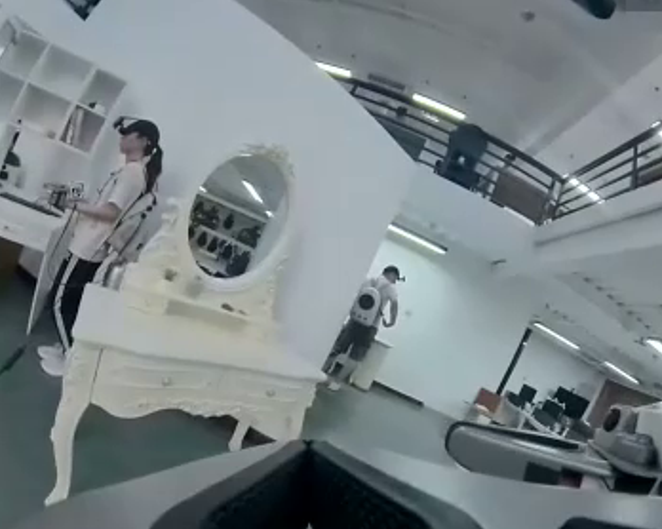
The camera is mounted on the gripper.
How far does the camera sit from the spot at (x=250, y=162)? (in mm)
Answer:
1217 mm
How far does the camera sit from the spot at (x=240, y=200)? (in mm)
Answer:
1263 mm
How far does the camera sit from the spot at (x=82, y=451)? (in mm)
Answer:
855 mm
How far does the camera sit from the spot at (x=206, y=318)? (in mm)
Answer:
1140 mm
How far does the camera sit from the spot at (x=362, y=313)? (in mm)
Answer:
3609 mm
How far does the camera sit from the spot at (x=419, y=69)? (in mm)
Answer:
4904 mm
